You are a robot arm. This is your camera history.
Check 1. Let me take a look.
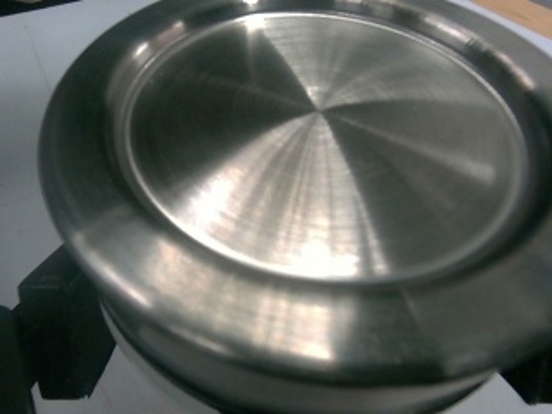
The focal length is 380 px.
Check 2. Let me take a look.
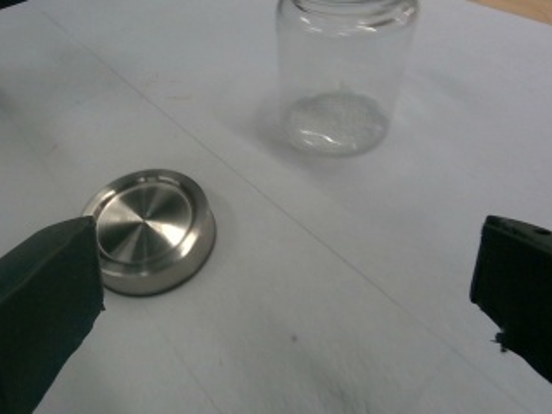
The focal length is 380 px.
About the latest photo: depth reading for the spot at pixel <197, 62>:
324 mm
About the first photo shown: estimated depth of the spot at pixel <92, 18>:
350 mm
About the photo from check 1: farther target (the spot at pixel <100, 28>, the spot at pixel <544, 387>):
The spot at pixel <100, 28>
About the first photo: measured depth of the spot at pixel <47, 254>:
193 mm
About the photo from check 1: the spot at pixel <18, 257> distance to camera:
192 mm
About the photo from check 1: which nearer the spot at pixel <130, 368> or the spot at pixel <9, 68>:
The spot at pixel <130, 368>
